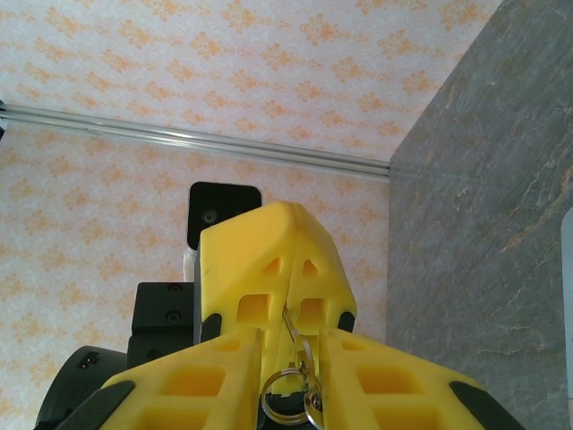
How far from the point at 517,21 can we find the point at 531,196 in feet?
0.715

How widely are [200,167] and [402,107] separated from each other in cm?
47.9

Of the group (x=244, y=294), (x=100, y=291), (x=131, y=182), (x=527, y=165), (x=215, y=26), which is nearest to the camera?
(x=244, y=294)

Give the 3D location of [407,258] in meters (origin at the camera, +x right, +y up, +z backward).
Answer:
(0.210, -0.083, -0.624)

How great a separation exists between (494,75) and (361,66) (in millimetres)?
225

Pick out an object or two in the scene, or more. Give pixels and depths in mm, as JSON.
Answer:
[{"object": "key", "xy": [287, 321], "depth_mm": 107}]

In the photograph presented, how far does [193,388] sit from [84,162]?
0.902 m

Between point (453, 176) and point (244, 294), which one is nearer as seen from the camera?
point (244, 294)

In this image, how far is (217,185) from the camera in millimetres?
199

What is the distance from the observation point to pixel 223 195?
0.198m

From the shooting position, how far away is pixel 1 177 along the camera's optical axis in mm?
797

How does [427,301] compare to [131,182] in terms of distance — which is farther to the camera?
[131,182]

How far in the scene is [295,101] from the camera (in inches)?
27.71

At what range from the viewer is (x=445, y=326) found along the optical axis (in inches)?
18.12

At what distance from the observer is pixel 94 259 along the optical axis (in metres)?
0.752

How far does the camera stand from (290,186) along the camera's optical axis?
2.792ft

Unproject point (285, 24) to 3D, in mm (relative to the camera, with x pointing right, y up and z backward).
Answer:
(-8, 290, -538)

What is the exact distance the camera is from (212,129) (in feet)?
2.727
